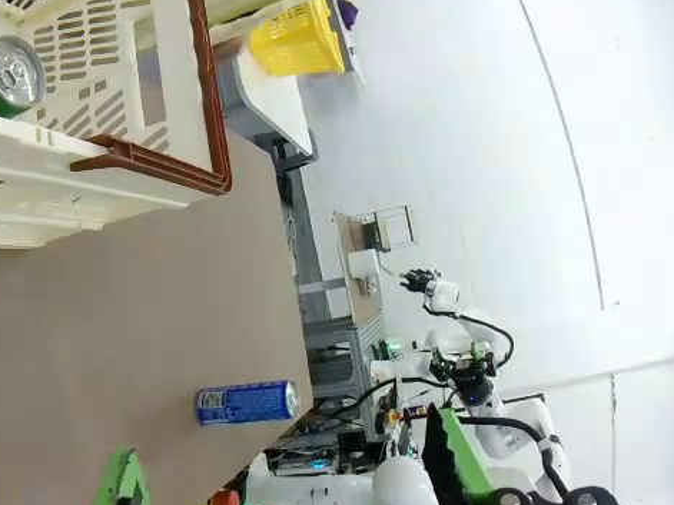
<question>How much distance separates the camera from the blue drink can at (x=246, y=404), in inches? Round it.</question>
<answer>26 in</answer>
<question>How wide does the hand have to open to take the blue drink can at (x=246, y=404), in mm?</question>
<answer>50 mm</answer>
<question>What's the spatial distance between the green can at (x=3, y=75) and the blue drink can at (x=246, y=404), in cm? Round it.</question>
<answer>49 cm</answer>
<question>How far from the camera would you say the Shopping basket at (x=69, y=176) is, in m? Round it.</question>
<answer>0.26 m</answer>
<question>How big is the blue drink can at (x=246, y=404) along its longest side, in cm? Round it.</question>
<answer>14 cm</answer>
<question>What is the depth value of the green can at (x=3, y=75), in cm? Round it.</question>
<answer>25 cm</answer>
